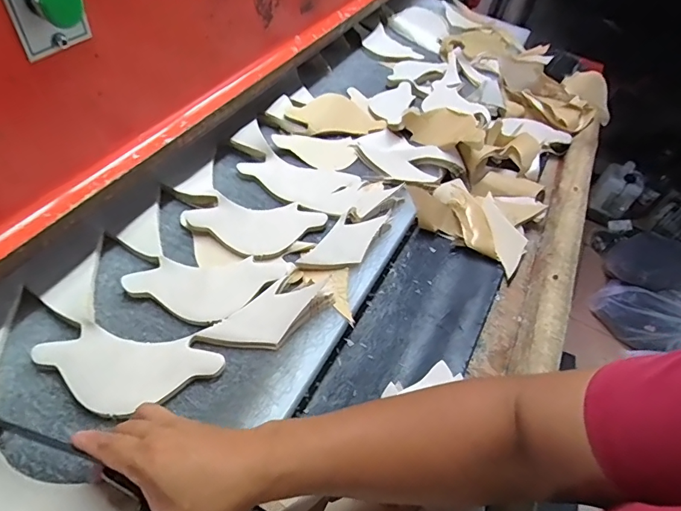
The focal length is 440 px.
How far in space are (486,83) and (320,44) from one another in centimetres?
32.0

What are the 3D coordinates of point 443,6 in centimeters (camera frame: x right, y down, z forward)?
(23.5, -56.8, 99.4)

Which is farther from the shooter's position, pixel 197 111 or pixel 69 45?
pixel 197 111

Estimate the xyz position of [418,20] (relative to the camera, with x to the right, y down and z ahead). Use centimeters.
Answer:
(16.5, -49.8, 92.1)

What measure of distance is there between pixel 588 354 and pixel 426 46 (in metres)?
1.461

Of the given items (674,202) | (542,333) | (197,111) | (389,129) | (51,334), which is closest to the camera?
(51,334)

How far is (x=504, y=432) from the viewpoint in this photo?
312mm

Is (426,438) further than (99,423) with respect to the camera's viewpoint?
No

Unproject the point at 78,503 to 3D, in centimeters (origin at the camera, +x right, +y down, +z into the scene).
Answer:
(-20.4, 19.3, 33.8)

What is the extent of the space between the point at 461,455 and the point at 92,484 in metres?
0.292

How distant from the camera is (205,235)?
0.523 meters

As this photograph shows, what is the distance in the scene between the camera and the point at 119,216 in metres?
0.497

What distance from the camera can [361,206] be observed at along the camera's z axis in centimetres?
57.5

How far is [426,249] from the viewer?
0.620 meters

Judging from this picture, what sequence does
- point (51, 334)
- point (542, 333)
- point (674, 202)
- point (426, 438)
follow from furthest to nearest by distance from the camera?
point (674, 202) → point (542, 333) → point (51, 334) → point (426, 438)

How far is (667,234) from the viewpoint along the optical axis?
2.053 metres

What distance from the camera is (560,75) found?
958 millimetres

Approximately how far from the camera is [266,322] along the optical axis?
45.3 centimetres

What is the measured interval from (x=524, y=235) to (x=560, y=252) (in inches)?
2.61

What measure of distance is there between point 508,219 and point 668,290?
1.443 m

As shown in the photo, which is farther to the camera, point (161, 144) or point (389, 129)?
point (389, 129)

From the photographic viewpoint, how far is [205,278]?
48.3 cm

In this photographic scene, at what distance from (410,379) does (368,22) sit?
2.362 feet
